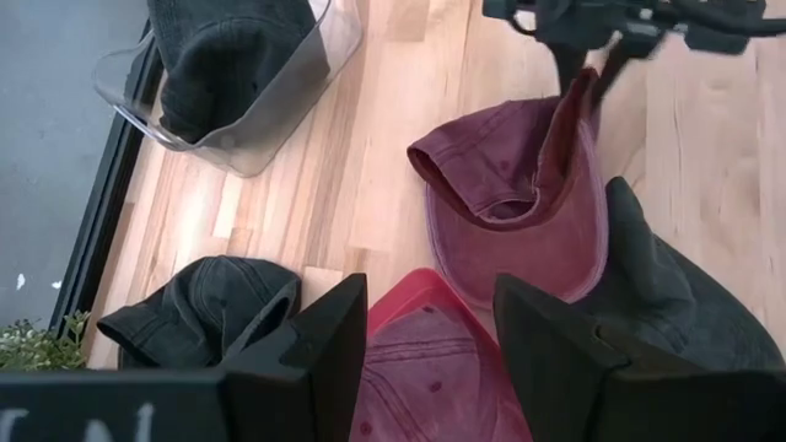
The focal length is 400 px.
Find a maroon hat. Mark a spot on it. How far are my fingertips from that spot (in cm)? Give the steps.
Where the fingertips would meet: pixel (433, 294), depth ≈ 11.0 cm
Maroon hat: pixel (506, 166), depth ≈ 37.9 cm
Forward = object depth − fingertip depth = 37.9 − 11.0 = 26.9 cm
Right of the fingertips ≈ 9.5 cm
Down from the fingertips ≈ -7.5 cm
Straight-line distance = √(forward² + right² + down²) = √(26.9² + 9.5² + (-7.5)²) = 29.5 cm
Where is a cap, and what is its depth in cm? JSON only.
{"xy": [230, 296], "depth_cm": 39.0}
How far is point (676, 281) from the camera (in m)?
0.312
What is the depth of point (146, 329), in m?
0.376
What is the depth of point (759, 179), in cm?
36.4
